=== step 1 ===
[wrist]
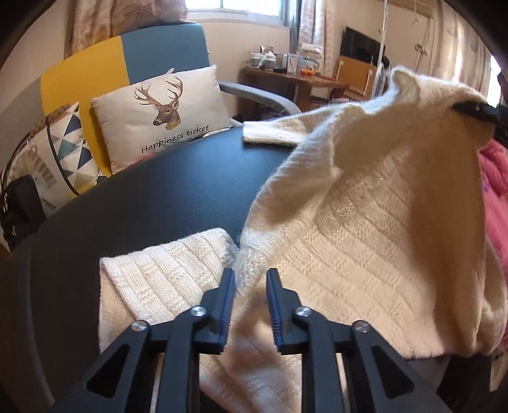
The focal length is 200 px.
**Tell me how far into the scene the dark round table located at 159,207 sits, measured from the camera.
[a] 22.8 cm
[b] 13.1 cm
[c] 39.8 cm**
[a]

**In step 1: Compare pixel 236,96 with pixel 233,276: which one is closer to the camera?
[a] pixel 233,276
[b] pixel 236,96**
[a]

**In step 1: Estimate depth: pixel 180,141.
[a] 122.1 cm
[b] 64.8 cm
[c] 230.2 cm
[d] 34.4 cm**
[b]

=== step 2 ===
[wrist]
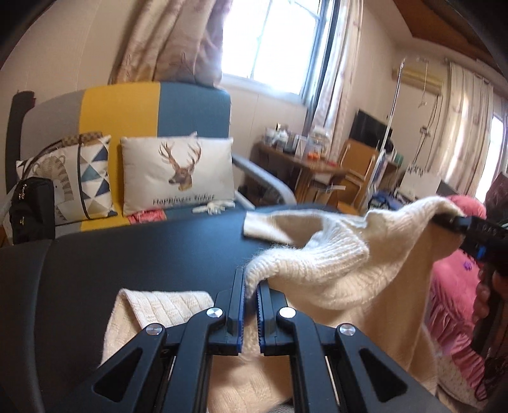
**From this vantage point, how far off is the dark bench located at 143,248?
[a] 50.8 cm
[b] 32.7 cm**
[b]

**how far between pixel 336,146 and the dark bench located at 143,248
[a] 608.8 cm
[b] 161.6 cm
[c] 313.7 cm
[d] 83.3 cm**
[b]

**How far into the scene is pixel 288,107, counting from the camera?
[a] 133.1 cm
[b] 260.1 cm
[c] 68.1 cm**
[a]

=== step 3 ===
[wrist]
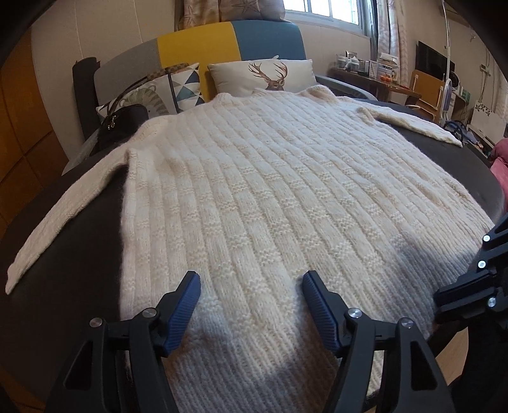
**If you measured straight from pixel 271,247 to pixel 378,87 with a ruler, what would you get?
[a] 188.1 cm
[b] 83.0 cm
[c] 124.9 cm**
[c]

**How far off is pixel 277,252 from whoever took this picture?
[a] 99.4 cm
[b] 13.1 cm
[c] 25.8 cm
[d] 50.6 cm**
[b]

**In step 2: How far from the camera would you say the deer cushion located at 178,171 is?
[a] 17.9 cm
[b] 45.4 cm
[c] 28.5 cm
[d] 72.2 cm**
[d]

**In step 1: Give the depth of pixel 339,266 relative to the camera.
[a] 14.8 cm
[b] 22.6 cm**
[a]

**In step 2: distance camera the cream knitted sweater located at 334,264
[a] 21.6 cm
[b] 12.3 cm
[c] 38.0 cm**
[b]

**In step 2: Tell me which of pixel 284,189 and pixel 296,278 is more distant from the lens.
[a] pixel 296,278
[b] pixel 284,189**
[b]

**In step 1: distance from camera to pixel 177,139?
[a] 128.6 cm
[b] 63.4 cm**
[b]

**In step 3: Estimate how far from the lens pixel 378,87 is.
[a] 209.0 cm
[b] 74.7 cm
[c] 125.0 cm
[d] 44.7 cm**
[b]

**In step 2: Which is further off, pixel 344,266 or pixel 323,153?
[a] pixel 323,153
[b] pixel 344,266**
[a]

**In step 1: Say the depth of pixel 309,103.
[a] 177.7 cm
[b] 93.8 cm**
[b]

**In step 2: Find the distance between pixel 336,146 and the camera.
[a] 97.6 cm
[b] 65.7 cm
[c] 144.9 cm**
[c]

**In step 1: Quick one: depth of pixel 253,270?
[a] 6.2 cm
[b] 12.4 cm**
[b]

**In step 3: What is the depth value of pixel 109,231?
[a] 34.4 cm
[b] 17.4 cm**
[b]

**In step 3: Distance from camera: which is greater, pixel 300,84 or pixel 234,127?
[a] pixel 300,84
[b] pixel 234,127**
[a]

